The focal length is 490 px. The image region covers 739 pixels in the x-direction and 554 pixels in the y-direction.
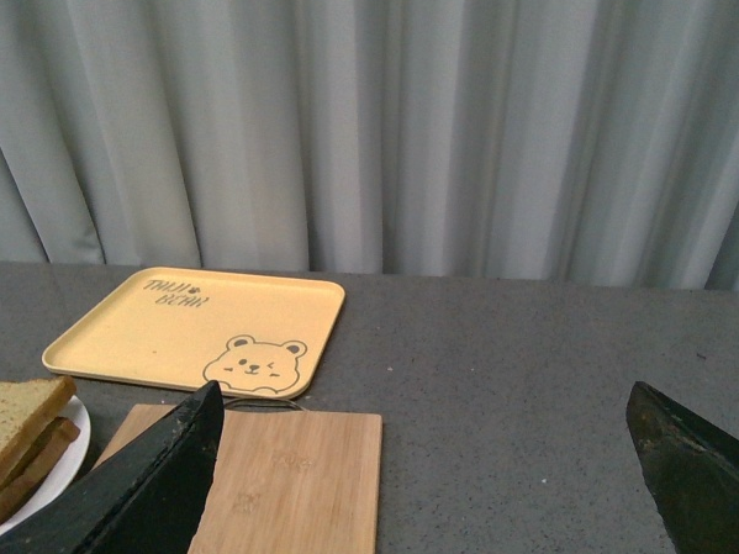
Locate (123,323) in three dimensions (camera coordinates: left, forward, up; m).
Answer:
(0.308, 0.616, -0.059)

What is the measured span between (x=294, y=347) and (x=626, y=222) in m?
0.48

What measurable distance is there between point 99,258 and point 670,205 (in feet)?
2.78

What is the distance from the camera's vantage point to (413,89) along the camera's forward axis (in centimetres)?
63.2

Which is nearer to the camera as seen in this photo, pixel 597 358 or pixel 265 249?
pixel 597 358

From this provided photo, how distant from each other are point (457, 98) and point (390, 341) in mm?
309

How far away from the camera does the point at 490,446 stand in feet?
1.45

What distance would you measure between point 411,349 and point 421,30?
1.255 feet

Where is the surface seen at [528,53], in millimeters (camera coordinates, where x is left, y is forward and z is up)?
(-194, 598, 273)

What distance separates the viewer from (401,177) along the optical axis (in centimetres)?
69.4

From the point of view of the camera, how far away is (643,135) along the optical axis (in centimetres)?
61.7

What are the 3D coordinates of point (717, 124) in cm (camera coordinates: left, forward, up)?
(-44.4, 61.9, 19.5)

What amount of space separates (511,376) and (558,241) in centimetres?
26.5

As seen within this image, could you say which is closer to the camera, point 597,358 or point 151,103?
point 597,358

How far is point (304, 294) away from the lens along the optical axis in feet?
2.22

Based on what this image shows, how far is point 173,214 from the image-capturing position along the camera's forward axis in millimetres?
693

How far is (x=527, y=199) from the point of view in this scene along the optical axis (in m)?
0.67

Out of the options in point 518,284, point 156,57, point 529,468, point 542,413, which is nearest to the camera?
point 529,468

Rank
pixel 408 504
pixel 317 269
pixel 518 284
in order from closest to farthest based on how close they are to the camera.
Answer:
1. pixel 408 504
2. pixel 518 284
3. pixel 317 269

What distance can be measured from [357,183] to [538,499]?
436mm

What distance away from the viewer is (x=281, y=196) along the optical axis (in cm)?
67.2

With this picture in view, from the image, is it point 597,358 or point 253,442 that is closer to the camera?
point 253,442

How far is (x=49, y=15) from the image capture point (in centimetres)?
59.3
